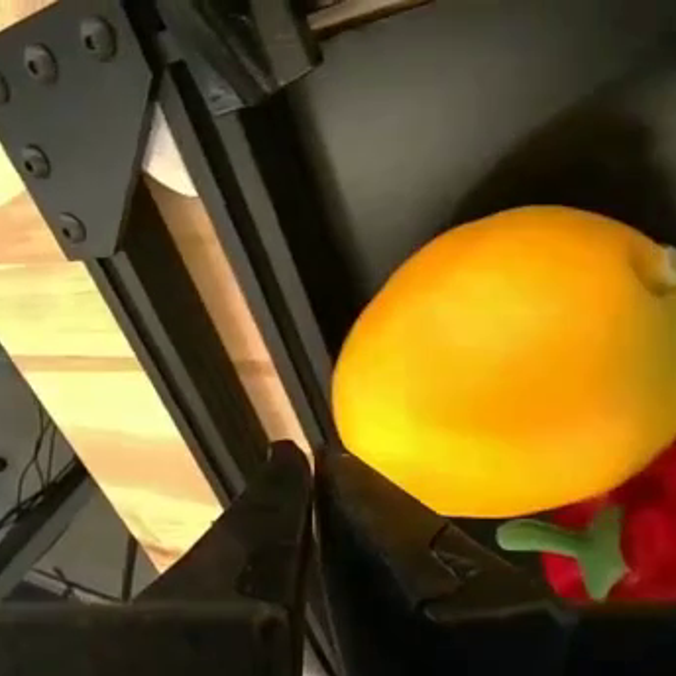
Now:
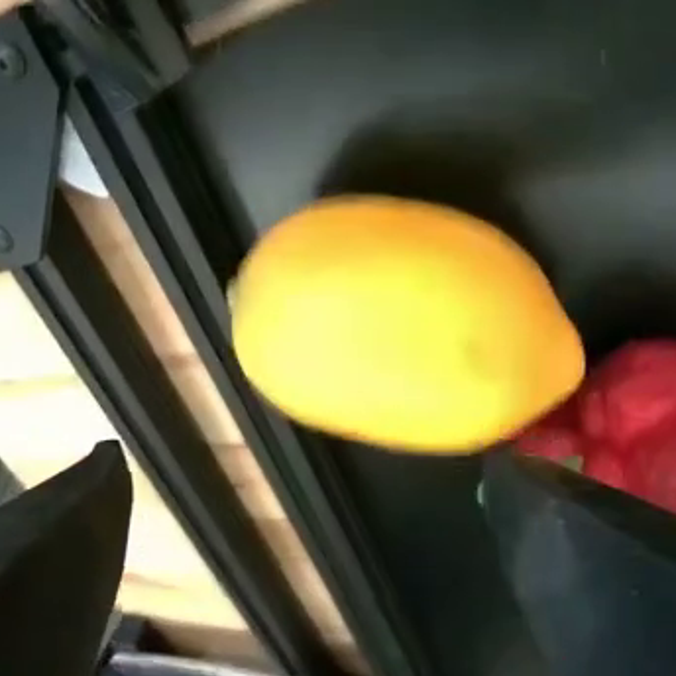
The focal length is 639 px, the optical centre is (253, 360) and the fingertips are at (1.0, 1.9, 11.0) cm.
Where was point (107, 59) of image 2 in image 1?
[211, 52]
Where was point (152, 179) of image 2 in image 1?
[248, 186]
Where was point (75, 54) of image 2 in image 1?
[174, 37]
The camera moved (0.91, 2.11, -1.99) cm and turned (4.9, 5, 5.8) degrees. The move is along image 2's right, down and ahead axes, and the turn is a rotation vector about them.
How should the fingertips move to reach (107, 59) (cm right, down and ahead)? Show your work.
Match in image 1: (211, 52)
Lens distortion: small
Without the rotation = (211, 52) rotated by (-4.9, -5, -5.8) degrees = (130, 122)
Disparity in y = 122 − 59 = 63 px
Pixels from centre = 122 − 360 = -238 px
Depth = (focal length × move down − pixels from centre × move ahead) / disparity = (639 × 2.11 − (-238) × (-1.99)) / 63 = (1348.29 − 473.62) / 63 = 874.67 / 63 = 13.9 cm
Right of the camera = (x − centre x) × depth / focal length = (107 − 253) × 13.9 / 639 = -3.2 cm
Down from the camera = (y − centre y) × depth / focal length = (59 − 360) × 13.9 / 639 = -6.5 cm
Offset = (right, down, depth) − fingertips = (-3.2, -6.5, 13.9) − (1.0, 1.9, 11.0) = (-4.2, -8.4, 2.9) cm
If I closed now, would that point be between the fingertips? no
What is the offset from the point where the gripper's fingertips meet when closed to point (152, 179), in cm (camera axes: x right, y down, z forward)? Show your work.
Match in image 1: (248, 186)
Lens distortion: small
Without the rotation = (248, 186) rotated by (-4.9, -5, -5.8) degrees = (178, 247)
Disparity in y = 247 − 179 = 68 px
Pixels from centre = 247 − 360 = -113 px
Depth = (focal length × move down − pixels from centre × move ahead) / disparity = (639 × 2.11 − (-113) × (-1.99)) / 68 = (1348.29 − 224.87) / 68 = 1123.42 / 68 = 16.5 cm
Right of the camera = (x − centre x) × depth / focal length = (152 − 253) × 16.5 / 639 = -2.6 cm
Down from the camera = (y − centre y) × depth / focal length = (179 − 360) × 16.5 / 639 = -4.7 cm
Offset = (right, down, depth) − fingertips = (-2.6, -4.7, 16.5) − (1.0, 1.9, 11.0) = (-3.6, -6.6, 5.5) cm
If I closed now, would that point be between the fingertips? no
